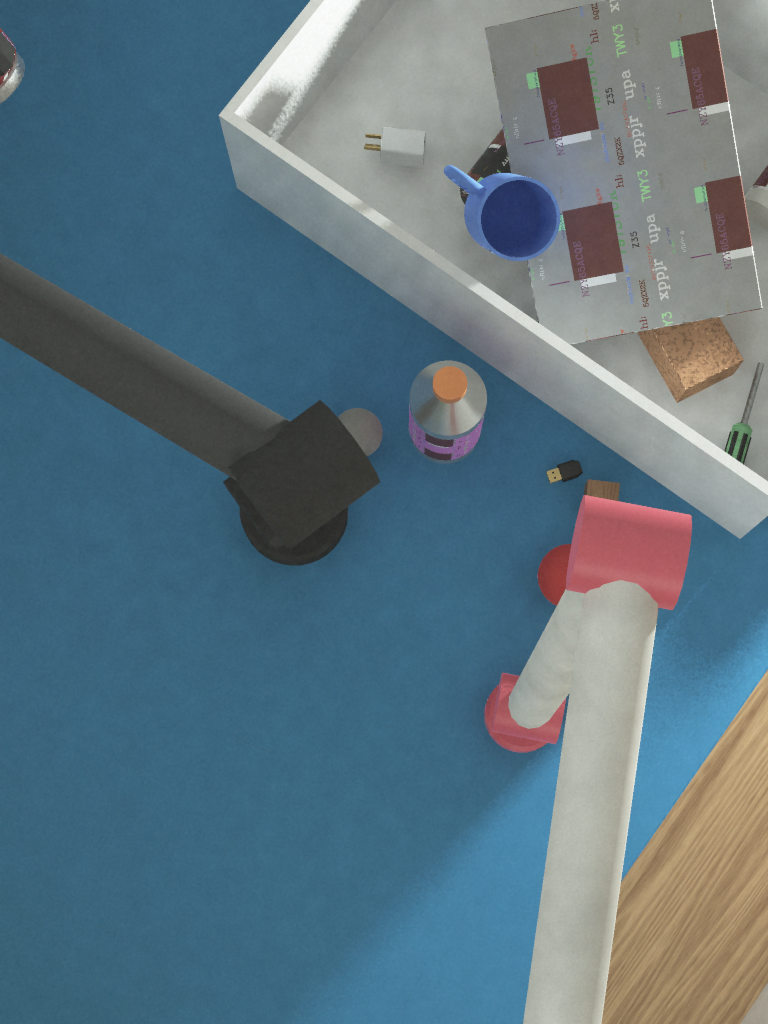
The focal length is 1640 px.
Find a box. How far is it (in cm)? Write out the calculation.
Pixel: (692, 355)
Opposite edges: (658, 368), (726, 330)
Apparent size = sqrt((726 - 658)^2 + (368 - 330)^2) = 78 px
Physical size ≈ 7.3 cm
Distance from the camera = focal length * physical size / apparent size = 1640 * 7.3 / 78 = 153.5 cm
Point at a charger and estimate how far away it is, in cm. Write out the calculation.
Pixel: (400, 146)
Opposite edges: (393, 164), (396, 128)
Apparent size = sqrt((396 - 393)^2 + (164 - 128)^2) = 36 px
Physical size ≈ 3.6 cm
Distance from the camera = focal length * physical size / apparent size = 1640 * 3.6 / 36 = 164.0 cm
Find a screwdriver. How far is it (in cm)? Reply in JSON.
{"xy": [741, 429], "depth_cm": 155.7}
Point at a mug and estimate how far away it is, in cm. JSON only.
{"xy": [509, 213], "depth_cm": 148.3}
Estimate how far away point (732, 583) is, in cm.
155.2
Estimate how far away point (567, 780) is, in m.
0.857
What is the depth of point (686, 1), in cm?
143.9
